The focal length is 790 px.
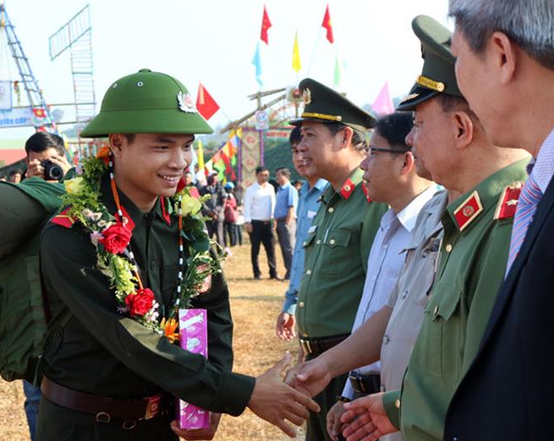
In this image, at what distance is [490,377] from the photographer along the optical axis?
1417 mm

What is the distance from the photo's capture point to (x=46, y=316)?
3.00 meters

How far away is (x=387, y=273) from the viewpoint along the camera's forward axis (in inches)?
147

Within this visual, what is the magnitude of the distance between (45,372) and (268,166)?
40.8 meters

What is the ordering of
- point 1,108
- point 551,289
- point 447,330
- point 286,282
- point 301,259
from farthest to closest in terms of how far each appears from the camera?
point 1,108 → point 286,282 → point 301,259 → point 447,330 → point 551,289

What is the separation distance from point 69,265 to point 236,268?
15921 millimetres

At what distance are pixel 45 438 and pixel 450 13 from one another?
2.16 metres

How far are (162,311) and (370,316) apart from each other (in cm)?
96

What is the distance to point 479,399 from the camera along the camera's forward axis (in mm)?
1450

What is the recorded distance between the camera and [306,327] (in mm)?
4534

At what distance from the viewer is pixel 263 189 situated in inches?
618

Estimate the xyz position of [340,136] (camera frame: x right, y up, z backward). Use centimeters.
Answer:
(40, 52, -492)

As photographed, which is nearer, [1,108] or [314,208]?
[314,208]

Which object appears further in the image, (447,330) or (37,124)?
(37,124)

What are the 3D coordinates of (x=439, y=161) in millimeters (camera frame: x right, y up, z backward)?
(505, 184, -2451)

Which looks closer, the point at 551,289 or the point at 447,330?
the point at 551,289

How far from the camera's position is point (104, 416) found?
2.87 metres

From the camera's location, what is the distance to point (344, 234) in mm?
4543

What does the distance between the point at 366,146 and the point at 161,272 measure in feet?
7.61

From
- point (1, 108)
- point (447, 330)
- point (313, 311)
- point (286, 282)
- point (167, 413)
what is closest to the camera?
point (447, 330)

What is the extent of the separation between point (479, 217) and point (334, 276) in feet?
7.73

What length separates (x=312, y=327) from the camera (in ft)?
14.8

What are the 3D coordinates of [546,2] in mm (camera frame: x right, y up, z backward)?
(522, 421, -1528)
